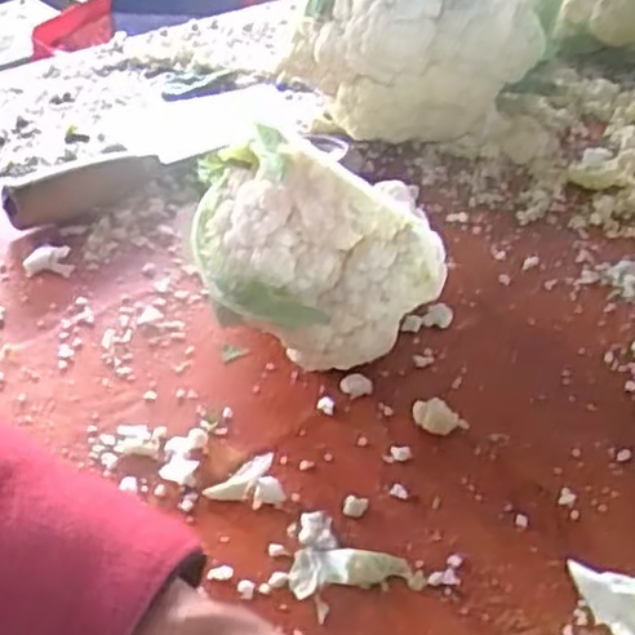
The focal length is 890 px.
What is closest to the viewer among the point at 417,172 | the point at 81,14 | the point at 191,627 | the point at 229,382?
the point at 191,627

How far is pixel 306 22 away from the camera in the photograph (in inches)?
22.04

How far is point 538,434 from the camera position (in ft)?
1.351

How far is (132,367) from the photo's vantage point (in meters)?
0.427

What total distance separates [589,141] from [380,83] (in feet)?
0.557

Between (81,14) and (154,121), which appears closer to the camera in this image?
(154,121)

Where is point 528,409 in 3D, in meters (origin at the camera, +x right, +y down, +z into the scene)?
(0.096, 0.042, 0.422)

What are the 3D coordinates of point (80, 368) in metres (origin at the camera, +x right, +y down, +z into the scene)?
(-0.114, 0.025, 0.425)

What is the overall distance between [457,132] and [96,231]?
0.242 metres

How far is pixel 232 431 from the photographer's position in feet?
1.317

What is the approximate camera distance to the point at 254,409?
414 millimetres

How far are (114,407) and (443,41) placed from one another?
28.2 centimetres

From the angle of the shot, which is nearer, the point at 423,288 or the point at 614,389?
the point at 423,288

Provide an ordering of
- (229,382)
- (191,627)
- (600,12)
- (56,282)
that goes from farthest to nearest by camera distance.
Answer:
(600,12)
(56,282)
(229,382)
(191,627)

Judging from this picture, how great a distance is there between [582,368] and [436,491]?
113 mm

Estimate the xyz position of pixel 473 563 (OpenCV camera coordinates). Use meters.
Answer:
(0.060, 0.096, 0.361)

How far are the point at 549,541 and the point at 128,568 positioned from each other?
0.207m

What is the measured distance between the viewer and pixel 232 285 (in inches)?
14.43

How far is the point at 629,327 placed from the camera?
476 millimetres

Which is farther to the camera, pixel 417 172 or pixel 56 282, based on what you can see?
pixel 417 172

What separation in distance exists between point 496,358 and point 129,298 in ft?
0.625

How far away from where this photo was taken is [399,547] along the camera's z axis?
14.27 inches

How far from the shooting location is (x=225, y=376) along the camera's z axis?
1.401ft
